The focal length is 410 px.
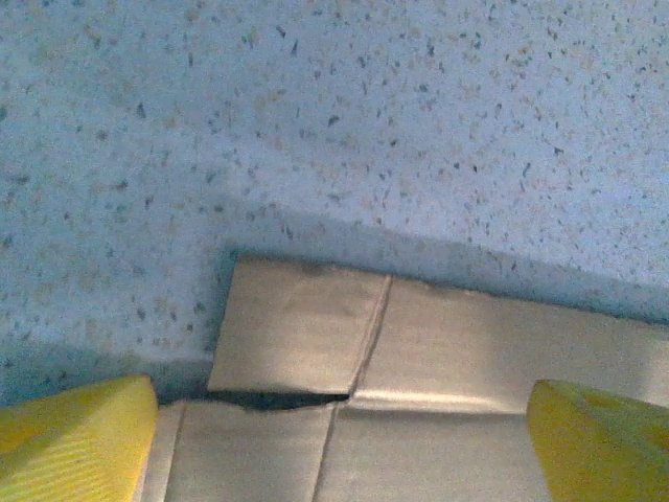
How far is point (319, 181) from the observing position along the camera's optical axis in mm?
136

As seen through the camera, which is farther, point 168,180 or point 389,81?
point 389,81

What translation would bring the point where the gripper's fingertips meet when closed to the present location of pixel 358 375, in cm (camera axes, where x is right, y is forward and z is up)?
(0.7, 5.6, -1.2)

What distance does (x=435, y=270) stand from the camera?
157 millimetres

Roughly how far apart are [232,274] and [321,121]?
58 mm

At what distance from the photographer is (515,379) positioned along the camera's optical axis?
0.586 feet

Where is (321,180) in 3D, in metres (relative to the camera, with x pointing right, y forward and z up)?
(-0.004, 0.137, 0.023)

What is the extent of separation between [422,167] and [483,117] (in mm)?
33

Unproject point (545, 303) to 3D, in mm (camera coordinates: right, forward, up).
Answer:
(93, 179, -24)

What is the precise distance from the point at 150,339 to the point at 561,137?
177mm

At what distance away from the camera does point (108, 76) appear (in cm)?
11.1

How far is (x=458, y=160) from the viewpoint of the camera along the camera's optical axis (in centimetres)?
15.5

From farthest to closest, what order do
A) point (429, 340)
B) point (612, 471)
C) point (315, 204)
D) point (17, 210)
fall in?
point (429, 340), point (315, 204), point (17, 210), point (612, 471)

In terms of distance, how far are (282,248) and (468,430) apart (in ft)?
0.38

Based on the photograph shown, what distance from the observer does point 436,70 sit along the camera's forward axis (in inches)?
5.77

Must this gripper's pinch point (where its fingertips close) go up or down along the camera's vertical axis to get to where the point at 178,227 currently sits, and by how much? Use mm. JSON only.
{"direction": "up", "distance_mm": 41}

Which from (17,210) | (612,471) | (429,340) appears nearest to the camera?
(612,471)

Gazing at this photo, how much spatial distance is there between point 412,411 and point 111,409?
116 millimetres

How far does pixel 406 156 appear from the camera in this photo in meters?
0.15

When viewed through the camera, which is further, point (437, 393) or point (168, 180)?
point (437, 393)

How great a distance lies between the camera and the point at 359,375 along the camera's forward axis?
0.489 feet

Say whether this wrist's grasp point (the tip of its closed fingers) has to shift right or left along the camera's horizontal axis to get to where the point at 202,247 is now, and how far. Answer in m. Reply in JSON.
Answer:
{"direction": "left", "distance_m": 0.042}

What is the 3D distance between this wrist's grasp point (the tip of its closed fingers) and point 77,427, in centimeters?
5.1

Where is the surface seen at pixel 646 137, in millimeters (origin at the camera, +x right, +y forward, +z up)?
(147, 190, 53)

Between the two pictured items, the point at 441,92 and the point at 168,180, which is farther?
the point at 441,92

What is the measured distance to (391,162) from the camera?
0.475 feet

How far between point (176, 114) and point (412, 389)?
5.05 inches
